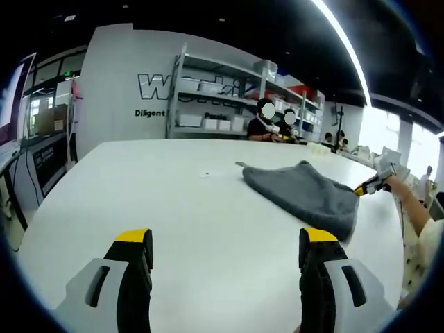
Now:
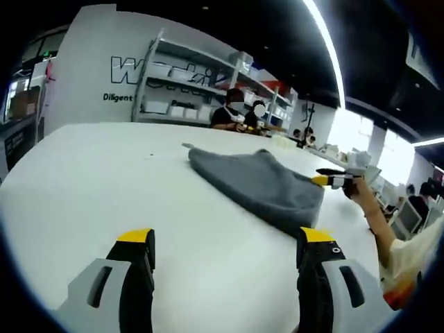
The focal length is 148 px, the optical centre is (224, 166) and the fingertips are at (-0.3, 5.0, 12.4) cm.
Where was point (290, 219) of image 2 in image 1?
[334, 225]
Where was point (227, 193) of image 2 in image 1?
[282, 206]
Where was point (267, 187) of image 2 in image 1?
[313, 197]
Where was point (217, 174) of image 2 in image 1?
[270, 189]
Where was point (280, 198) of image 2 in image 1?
[325, 207]
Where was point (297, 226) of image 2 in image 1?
[334, 230]
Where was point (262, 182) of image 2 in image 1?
[308, 193]
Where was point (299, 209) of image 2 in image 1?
[340, 215]
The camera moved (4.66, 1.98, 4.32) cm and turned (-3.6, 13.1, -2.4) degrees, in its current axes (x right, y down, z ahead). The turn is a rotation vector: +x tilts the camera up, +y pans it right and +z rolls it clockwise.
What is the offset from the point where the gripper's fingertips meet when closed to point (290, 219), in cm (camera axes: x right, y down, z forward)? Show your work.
In image 1: (334, 225)
Lens distortion: too large to triangulate
Estimated depth ≈ 20.7 cm
Right of the camera ≈ 10.4 cm
Down from the camera ≈ 8.4 cm
Offset = (right, down, depth) - fingertips = (10.4, 8.4, 20.7) - (-0.3, 5.0, 12.4) = (10.7, 3.4, 8.3) cm
Between the fingers? no
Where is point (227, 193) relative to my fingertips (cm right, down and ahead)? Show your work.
In image 1: (282, 206)
Lens distortion: too large to triangulate
Estimated depth ≈ 27.4 cm
Right of the camera = (x - centre x) * depth / focal length = (227 - 224) * 27.4 / 148 = 0.6 cm
Down from the camera = (y - centre y) * depth / focal length = (193 - 166) * 27.4 / 148 = 5.0 cm
Offset = (right, down, depth) - fingertips = (0.6, 5.0, 27.4) - (-0.3, 5.0, 12.4) = (0.9, 0.0, 15.0) cm
Between the fingers? no
